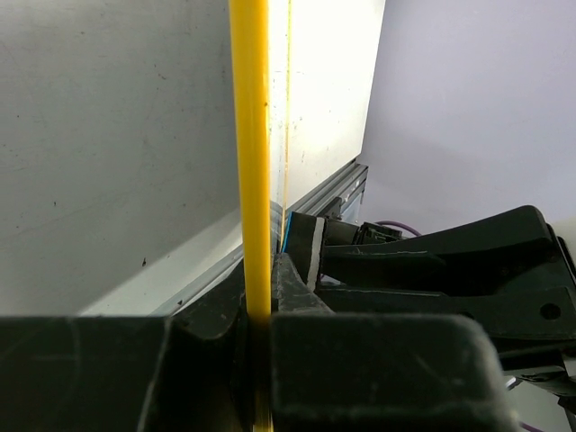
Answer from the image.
pixel (148,34) observed depth = 19 centimeters
viewer distance to pixel (90,171) = 18 centimeters
farther item, pixel (548,161) vs pixel (212,238) = pixel (548,161)
pixel (170,301) range from camera = 27 centimeters
pixel (461,193) camera distance = 72 centimeters
true distance pixel (170,301) to pixel (548,161) = 69 centimeters
range to pixel (457,364) = 3 centimeters
